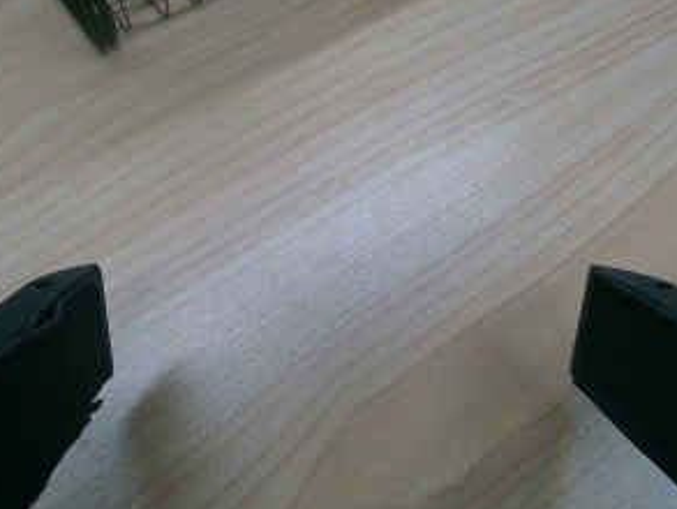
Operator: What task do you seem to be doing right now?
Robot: No clear task is visible; my open gripper is over a mostly bare wooden surface.
Operator: Estimate the real-world distance between the spot at pixel (664, 304) and the point seen at (98, 5). In centimetres, please. Number only.
Robot: 15.5
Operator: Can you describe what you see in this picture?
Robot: I see a light wood-grain surface between my two black gripper fingers, with part of a dark object with thin wire-like pieces at the top left.
Operator: Please identify which of the spot at pixel (673, 172) and the spot at pixel (77, 276) is nearest the camera.
Robot: spot at pixel (77, 276)
Operator: Pick the nearer of the spot at pixel (151, 255) and the point seen at (98, 5).
Robot: spot at pixel (151, 255)
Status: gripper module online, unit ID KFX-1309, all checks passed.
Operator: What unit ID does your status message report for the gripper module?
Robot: KFX-1309
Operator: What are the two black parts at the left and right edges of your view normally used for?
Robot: Gripping and holding objects
Operator: Could you work out the distance between the spot at pixel (77, 276) and the spot at pixel (17, 218) (centimetres)? Number only.
Robot: 6.1
